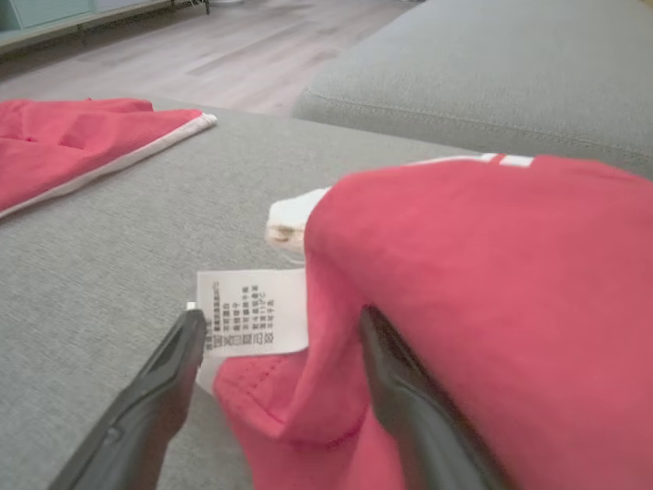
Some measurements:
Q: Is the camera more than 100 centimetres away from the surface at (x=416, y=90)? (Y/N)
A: N
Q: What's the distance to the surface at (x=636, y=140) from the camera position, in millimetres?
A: 428 millimetres.
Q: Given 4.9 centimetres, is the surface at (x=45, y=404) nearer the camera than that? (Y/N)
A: N
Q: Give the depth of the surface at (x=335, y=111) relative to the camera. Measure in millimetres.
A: It's roughly 515 millimetres from the lens.
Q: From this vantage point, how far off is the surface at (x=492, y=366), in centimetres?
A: The depth is 6.9 centimetres.
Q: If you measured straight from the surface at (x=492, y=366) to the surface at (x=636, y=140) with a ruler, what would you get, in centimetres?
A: The distance is about 47.1 centimetres.
